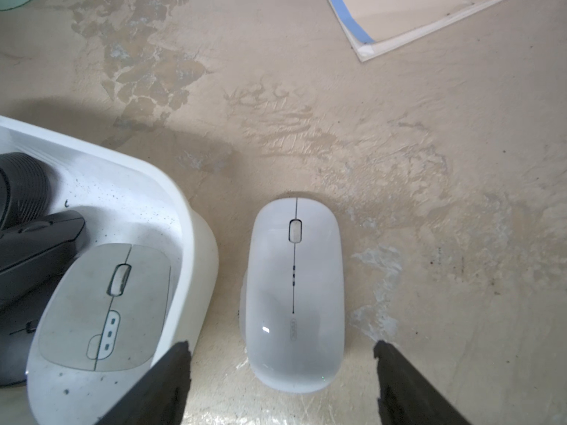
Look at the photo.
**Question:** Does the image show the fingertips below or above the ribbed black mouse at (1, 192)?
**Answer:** In the image, the fingertips are below the ribbed black mouse at (1, 192).

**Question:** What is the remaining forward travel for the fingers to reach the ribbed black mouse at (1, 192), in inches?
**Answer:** It's 4.1 in.

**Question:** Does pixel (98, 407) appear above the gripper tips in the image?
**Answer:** No.

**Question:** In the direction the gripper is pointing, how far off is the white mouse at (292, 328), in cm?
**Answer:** About 3.4 cm, forward only.

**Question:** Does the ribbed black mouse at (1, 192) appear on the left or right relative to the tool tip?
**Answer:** Left, judging by the image.

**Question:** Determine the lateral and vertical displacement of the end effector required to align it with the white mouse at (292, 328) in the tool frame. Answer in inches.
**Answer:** It's 0.2 in right and 0.9 in down in the gripper's frame.

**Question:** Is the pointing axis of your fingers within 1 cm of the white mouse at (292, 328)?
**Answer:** no

